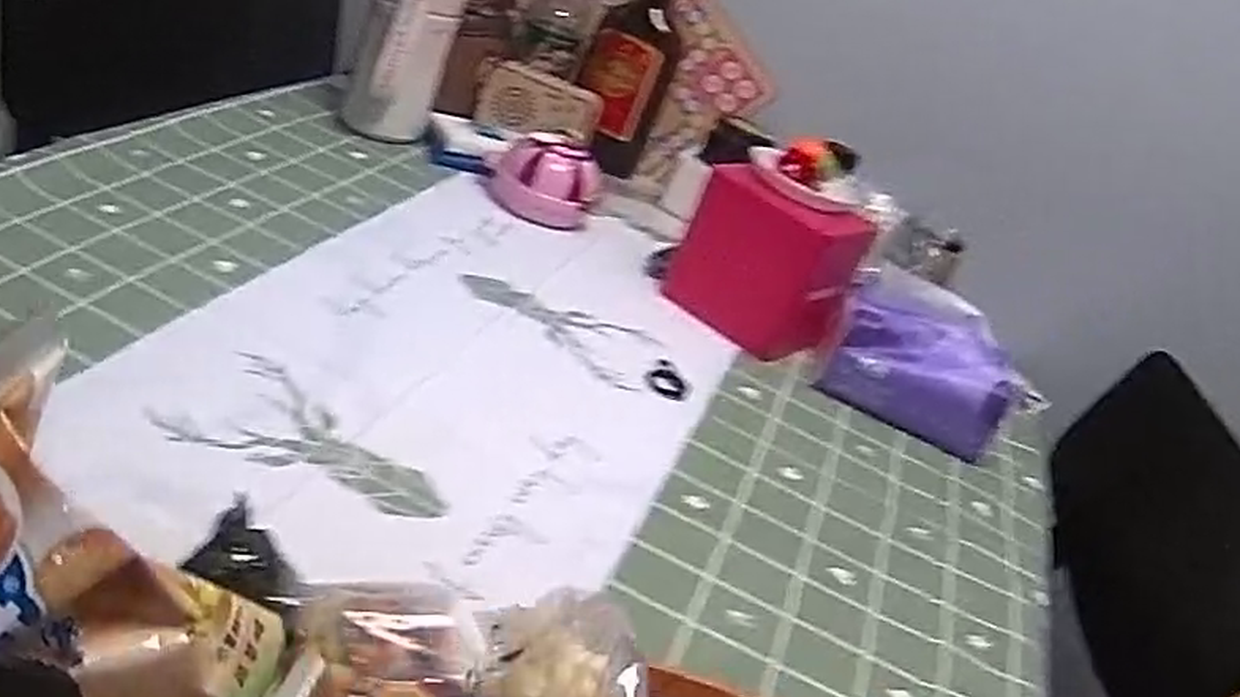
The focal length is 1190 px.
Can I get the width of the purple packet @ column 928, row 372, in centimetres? 15 centimetres.
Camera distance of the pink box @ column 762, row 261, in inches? 36 inches.
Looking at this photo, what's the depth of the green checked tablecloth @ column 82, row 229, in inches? 28 inches.
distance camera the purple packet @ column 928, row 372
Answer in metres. 0.89 metres.
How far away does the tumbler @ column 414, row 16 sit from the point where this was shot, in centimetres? 98 centimetres.
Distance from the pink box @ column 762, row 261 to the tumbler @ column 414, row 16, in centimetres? 37 centimetres.
